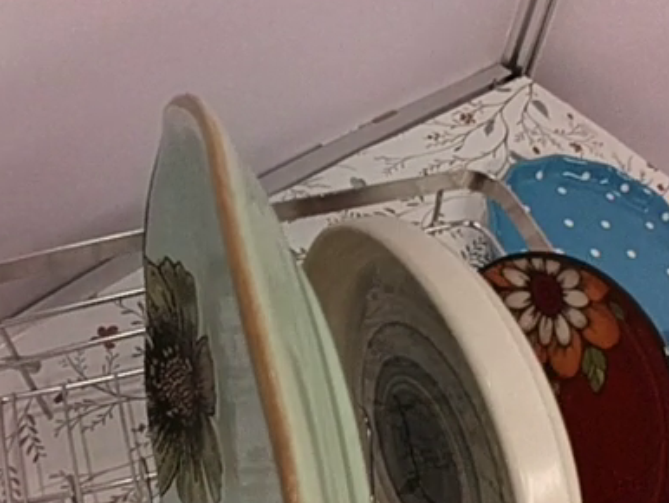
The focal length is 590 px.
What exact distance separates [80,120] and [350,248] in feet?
0.664

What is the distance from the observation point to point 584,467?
21.2 cm

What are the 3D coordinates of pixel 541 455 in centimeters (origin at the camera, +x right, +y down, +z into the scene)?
(4.8, 4.7, 12.6)

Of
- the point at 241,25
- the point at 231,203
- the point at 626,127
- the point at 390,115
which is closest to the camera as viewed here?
the point at 231,203

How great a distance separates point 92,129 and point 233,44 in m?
0.105

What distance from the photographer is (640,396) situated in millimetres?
197

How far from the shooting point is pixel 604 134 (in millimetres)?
551

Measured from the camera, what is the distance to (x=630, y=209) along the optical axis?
18.33 inches

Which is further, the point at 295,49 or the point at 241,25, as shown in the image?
the point at 295,49

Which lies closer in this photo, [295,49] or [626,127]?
[295,49]

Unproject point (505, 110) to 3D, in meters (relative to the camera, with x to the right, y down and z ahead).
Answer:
(0.166, -0.140, 0.553)

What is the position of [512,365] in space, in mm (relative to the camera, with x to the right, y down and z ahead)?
(42, 27, 135)

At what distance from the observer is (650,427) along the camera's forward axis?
18.9cm

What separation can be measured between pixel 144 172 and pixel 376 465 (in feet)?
0.808

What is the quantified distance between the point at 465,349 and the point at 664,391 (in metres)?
0.104

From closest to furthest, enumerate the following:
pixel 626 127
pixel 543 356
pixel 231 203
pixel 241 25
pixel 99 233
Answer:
pixel 231 203 → pixel 543 356 → pixel 241 25 → pixel 99 233 → pixel 626 127

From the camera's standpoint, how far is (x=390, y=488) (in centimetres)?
23.5

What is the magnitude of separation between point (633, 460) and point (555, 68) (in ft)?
1.782

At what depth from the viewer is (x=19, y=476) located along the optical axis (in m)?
0.283

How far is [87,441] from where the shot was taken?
0.995 feet

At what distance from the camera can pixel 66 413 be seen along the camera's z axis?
1.021 feet

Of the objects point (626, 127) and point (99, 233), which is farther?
point (626, 127)

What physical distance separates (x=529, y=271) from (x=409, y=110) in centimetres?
31.9
